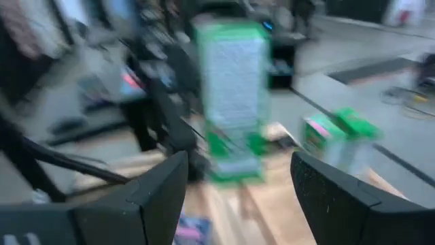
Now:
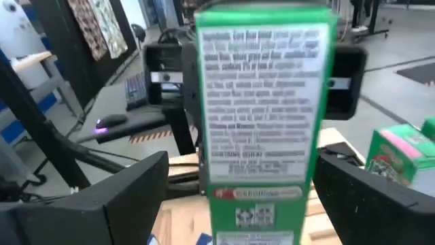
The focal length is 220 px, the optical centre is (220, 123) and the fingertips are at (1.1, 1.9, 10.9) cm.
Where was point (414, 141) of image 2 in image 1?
[327, 127]
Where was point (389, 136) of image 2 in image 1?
[313, 125]
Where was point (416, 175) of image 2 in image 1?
[328, 148]
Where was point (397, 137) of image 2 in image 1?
[318, 125]
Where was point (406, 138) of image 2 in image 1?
[323, 125]
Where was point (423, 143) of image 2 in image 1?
[332, 127]
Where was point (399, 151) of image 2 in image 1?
[318, 133]
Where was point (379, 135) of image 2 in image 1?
[307, 123]
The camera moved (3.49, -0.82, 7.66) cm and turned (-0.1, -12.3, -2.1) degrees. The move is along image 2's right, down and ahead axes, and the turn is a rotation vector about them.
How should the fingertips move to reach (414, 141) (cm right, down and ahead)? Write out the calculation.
Match in image 1: (327, 127)
Lens distortion: small, but there's too little parallax to triangulate reliably
Depth by eye ≈ 24.6 cm
Right of the camera ≈ 22.1 cm
Down from the camera ≈ 2.1 cm
Offset = (right, down, depth) − fingertips = (22.1, 2.1, 24.6) − (1.1, 1.9, 10.9) = (21.0, 0.2, 13.7) cm
Between the fingers? no
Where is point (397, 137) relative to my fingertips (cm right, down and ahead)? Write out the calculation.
Match in image 1: (318, 125)
Lens distortion: small, but there's too little parallax to triangulate reliably
Depth by eye ≈ 25.7 cm
Right of the camera ≈ 21.1 cm
Down from the camera ≈ 1.7 cm
Offset = (right, down, depth) − fingertips = (21.1, 1.7, 25.7) − (1.1, 1.9, 10.9) = (20.0, -0.2, 14.8) cm
Between the fingers? no
